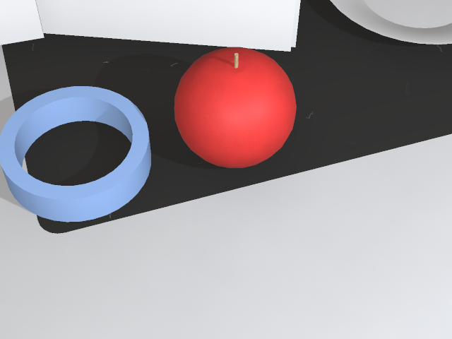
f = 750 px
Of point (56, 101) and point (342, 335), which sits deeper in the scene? point (56, 101)
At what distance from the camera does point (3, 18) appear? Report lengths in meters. about 0.556 meters
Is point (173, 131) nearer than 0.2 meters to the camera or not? no
